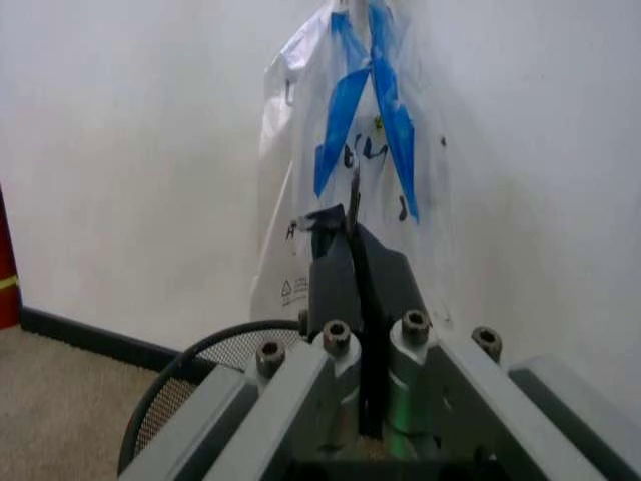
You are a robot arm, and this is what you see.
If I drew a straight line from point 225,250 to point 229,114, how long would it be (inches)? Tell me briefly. I'd say 7.1 inches.
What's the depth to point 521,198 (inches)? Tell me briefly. Looks like 18.3 inches.
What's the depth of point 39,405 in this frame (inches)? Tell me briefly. Roughly 24.1 inches from the viewpoint.
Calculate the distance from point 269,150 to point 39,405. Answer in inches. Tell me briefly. Straight line: 22.7 inches.
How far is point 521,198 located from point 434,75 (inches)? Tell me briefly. Just about 7.2 inches.
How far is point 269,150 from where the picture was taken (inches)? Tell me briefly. Approximately 20.5 inches.
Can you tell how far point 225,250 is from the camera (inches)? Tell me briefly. Somewhere near 23.6 inches.
